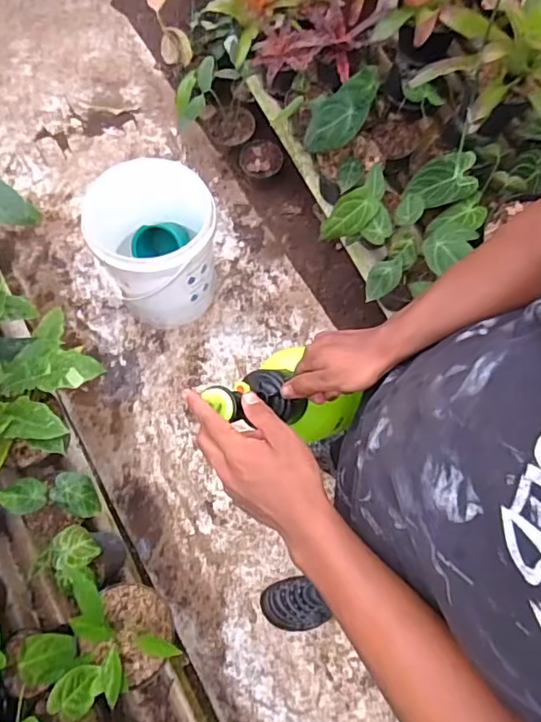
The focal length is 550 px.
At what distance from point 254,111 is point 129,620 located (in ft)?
5.25

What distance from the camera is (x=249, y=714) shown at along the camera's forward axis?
1.25 metres

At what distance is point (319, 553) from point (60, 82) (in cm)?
211.2

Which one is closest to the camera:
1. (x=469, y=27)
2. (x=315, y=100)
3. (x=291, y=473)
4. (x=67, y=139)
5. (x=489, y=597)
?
(x=489, y=597)

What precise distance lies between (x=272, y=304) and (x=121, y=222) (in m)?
0.49

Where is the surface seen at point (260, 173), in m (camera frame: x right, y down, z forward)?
(-0.034, -0.598, 1.760)

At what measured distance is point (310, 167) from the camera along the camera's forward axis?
1.54m

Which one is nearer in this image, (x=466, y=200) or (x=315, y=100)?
(x=466, y=200)

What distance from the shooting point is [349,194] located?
1.24 metres

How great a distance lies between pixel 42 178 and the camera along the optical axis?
1.81 m

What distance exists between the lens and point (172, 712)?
43.46 inches

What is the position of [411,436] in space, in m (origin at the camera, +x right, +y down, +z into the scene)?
(0.108, 0.058, 0.422)

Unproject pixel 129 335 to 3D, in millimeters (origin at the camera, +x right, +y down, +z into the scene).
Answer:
(-412, -75, 1603)

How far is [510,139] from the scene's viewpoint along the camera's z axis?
1.55 m

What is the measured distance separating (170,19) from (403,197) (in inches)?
60.52

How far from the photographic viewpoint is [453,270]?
52.4 centimetres

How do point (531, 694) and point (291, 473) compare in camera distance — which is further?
point (291, 473)

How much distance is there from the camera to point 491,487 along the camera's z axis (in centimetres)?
33.2

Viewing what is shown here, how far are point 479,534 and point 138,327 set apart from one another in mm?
1394

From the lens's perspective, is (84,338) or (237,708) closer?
(237,708)

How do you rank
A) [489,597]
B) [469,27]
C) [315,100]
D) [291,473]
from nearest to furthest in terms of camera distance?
[489,597] < [291,473] < [469,27] < [315,100]

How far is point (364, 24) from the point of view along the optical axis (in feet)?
5.15

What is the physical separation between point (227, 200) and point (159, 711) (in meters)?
1.45
